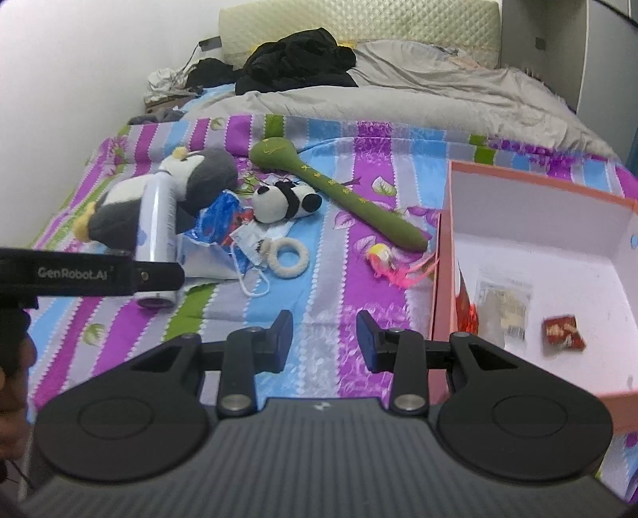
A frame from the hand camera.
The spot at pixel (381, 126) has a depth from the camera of 60.3cm.
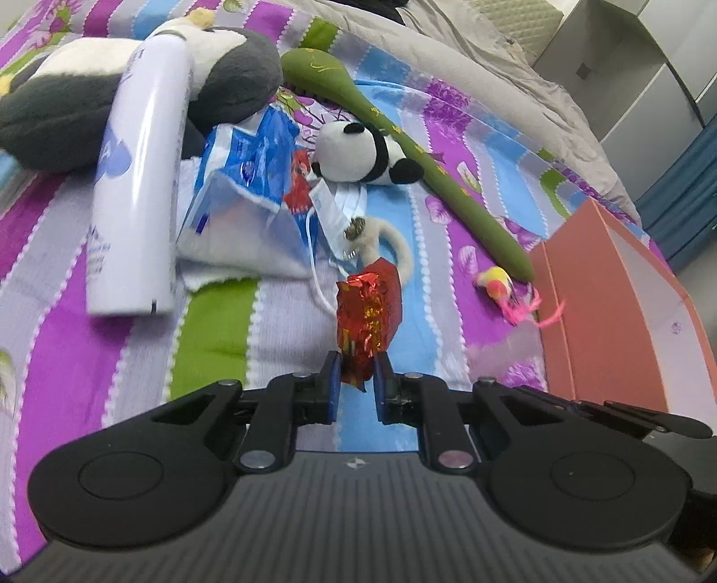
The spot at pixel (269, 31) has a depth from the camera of 39.6cm.
